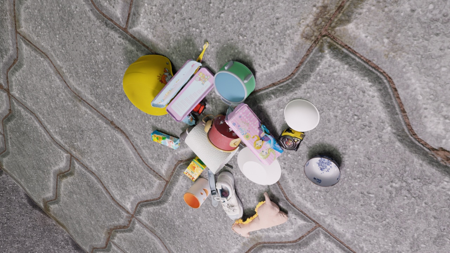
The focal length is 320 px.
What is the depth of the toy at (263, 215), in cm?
127.6
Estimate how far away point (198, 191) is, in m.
1.32
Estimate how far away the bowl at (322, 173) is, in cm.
102.2
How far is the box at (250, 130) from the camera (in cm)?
105.4
